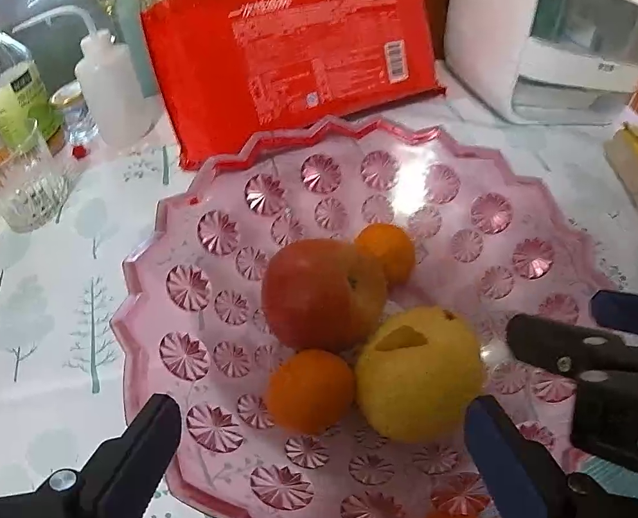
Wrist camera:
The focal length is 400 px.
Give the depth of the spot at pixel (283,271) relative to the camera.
About 204 mm
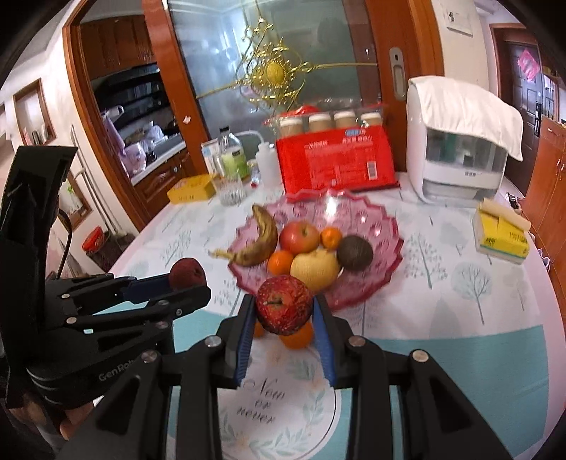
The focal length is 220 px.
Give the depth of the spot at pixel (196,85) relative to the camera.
About 557 mm
